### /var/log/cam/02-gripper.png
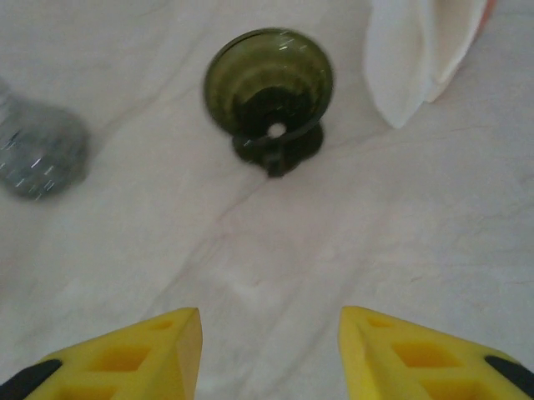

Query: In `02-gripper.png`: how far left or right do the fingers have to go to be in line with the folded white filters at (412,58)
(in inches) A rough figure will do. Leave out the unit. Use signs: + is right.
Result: 5
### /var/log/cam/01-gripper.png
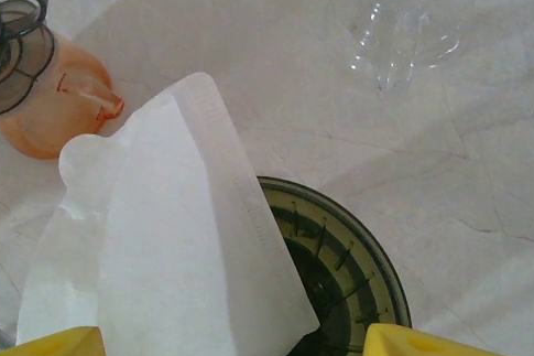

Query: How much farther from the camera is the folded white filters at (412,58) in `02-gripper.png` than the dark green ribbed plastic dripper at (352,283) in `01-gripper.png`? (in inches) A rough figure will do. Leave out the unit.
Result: 6
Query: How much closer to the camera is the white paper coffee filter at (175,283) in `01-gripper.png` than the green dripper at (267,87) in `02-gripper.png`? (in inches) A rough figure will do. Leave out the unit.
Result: 6
